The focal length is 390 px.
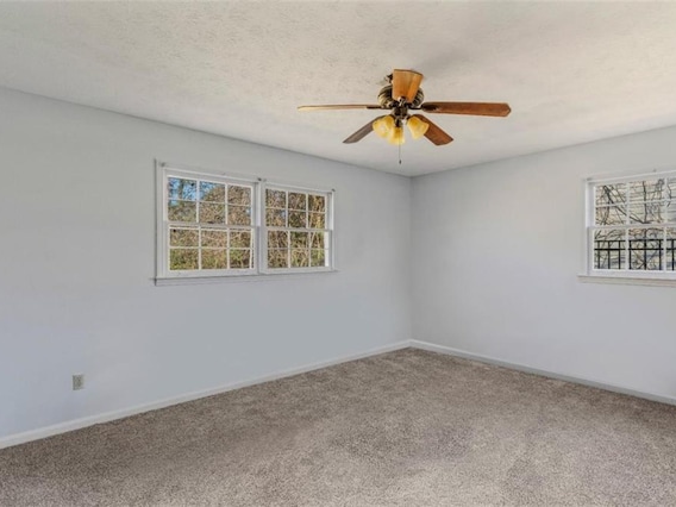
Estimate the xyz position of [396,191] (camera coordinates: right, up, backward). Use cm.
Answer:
(85, 90, -561)

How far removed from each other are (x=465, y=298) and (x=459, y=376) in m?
1.18

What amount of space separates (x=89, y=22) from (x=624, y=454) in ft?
13.3

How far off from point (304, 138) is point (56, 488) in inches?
127

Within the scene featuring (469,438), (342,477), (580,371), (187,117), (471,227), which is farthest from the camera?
(471,227)

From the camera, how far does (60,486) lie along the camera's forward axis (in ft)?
7.56

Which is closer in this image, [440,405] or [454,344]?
[440,405]

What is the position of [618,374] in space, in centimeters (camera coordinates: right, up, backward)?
(274, -118, -375)

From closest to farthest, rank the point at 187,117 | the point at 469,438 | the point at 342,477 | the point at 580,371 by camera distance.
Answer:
the point at 342,477 < the point at 469,438 < the point at 187,117 < the point at 580,371

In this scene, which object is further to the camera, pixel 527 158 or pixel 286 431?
pixel 527 158

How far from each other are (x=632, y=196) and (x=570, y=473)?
9.16 ft

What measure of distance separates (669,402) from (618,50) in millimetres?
3097

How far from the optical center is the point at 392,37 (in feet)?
6.76

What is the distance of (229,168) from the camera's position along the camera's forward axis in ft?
12.9

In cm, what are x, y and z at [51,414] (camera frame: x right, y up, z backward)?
(-212, -120, -295)

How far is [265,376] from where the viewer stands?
164 inches

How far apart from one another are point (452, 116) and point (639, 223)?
2223 millimetres

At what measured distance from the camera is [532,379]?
163 inches

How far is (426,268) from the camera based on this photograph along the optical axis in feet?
18.3

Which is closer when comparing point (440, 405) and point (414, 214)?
point (440, 405)

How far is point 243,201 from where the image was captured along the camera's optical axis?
4.10 metres

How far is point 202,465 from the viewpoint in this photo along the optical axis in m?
2.50

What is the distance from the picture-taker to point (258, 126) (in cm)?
355
